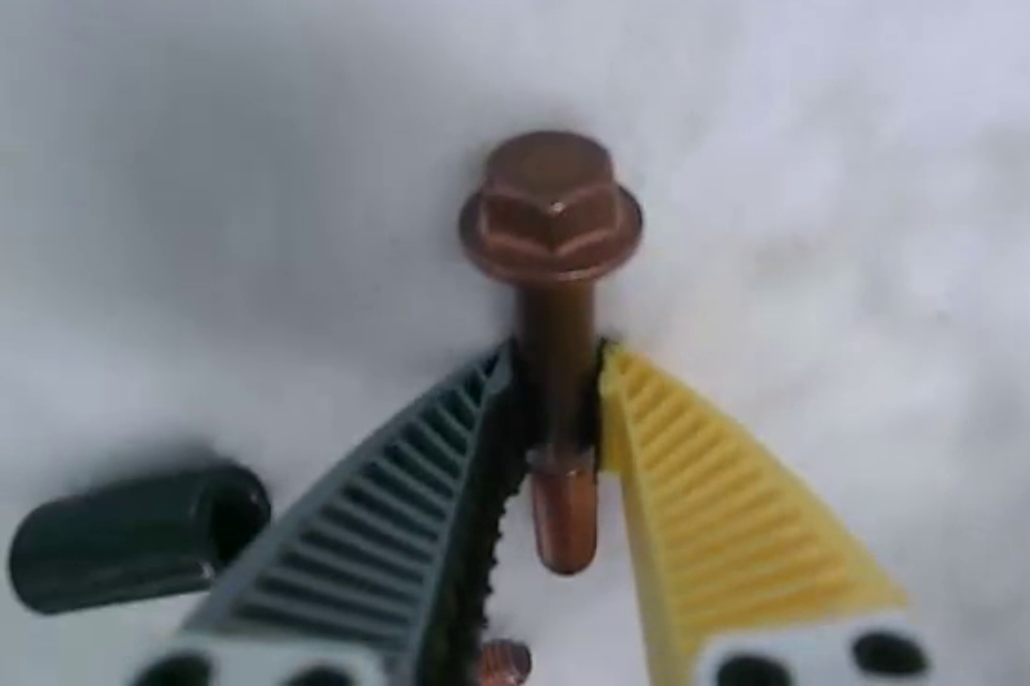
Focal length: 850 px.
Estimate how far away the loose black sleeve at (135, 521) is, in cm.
12.6
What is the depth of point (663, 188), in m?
0.110
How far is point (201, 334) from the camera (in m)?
0.126
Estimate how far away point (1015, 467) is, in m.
0.134
